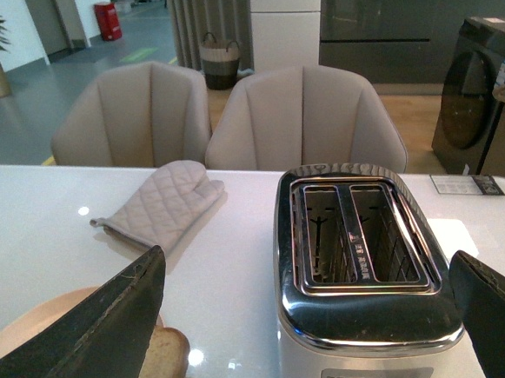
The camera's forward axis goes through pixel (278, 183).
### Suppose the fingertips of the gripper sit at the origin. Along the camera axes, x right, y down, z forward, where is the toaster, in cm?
(6.0, 7.8, 15.5)

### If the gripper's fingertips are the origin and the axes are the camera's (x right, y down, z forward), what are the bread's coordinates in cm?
(-12.5, 16.6, 25.8)

